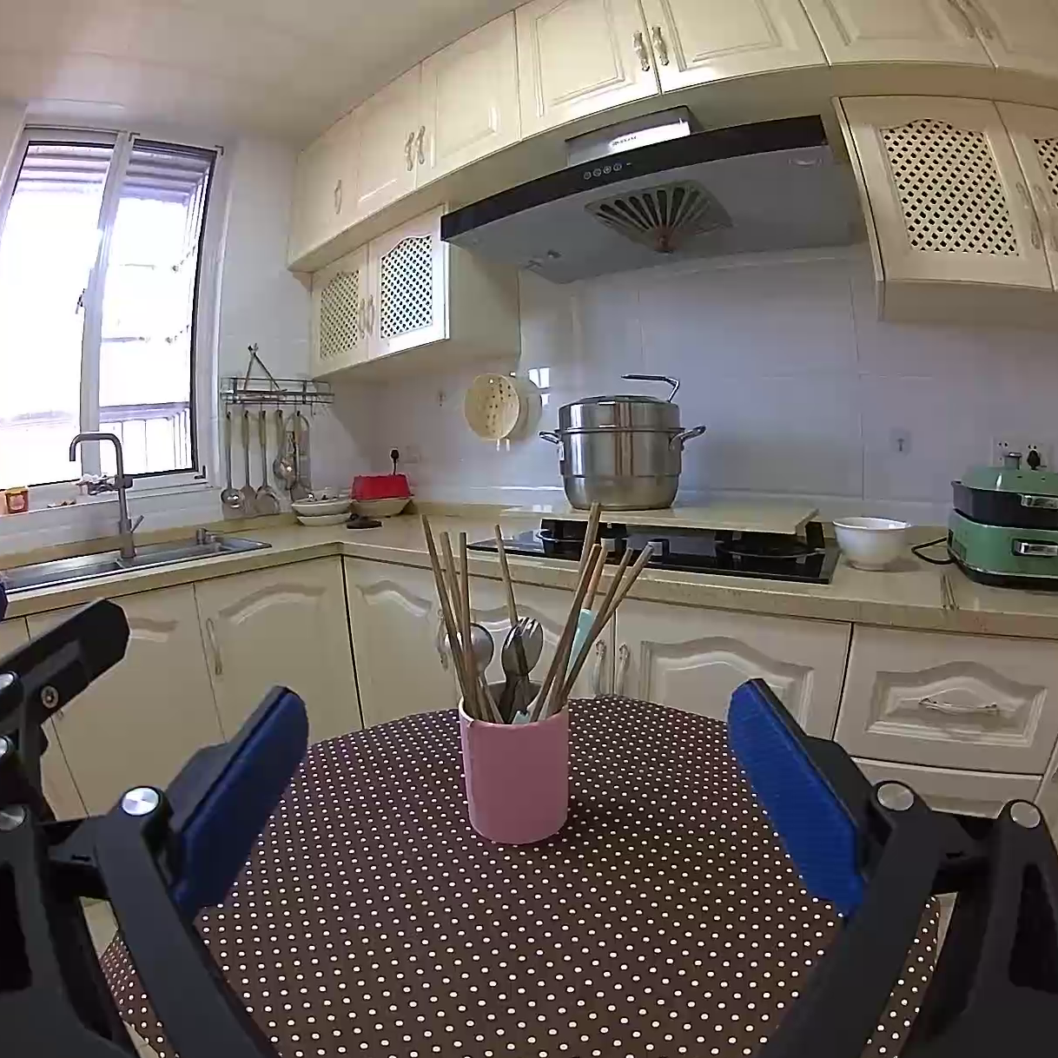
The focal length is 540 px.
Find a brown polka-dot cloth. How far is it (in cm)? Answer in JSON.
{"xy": [604, 974], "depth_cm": 23.1}
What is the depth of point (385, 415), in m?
2.10
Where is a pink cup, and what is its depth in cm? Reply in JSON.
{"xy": [512, 766], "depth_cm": 35.3}
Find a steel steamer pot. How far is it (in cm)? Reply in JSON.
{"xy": [618, 445], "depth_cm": 110.6}
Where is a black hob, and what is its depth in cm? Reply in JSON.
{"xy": [773, 566], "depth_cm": 88.2}
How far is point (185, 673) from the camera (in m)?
1.05
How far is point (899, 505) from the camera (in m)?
1.03
